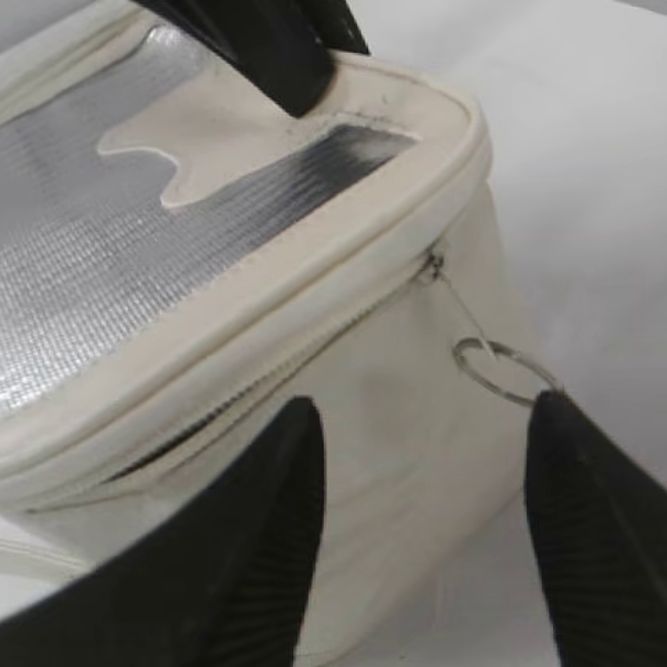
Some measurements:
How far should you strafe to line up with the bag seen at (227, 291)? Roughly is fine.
From here, 39 mm to the left.
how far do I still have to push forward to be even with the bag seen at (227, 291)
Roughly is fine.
The bag seen at (227, 291): 25 mm.
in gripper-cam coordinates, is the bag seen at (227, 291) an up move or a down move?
I'd say up.
